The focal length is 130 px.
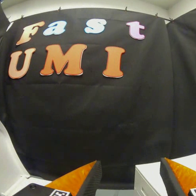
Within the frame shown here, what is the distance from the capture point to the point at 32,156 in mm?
1124

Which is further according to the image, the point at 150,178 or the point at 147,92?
the point at 147,92

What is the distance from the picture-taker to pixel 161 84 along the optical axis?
3.566 ft

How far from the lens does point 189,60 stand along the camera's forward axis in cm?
95.7

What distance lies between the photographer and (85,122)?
1.092 meters

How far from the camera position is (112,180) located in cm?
106.0

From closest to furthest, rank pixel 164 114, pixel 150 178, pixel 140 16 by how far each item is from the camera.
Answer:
pixel 150 178, pixel 164 114, pixel 140 16

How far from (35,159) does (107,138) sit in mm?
848

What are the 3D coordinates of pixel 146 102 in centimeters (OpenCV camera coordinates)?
(42.5, 4.6, 107.9)

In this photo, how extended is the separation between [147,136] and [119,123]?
30.0 centimetres

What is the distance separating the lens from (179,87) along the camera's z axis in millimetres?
1033

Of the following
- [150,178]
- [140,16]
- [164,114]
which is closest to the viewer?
[150,178]

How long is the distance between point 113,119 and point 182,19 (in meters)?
1.609

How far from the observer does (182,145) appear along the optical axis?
2.999 feet

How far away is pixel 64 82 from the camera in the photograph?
1.124 m

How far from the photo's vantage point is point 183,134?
0.927m

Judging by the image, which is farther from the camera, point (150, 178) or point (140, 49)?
point (140, 49)

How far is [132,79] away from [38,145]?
3.804 ft

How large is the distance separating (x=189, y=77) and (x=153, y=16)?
1.007 metres

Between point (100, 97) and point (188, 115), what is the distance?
80.9 cm

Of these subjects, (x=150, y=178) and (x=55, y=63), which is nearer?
(x=150, y=178)

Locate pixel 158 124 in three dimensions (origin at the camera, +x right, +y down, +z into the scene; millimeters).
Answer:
(544, 276, 1057)

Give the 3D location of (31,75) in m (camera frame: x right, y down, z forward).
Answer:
(-0.678, -0.268, 1.158)
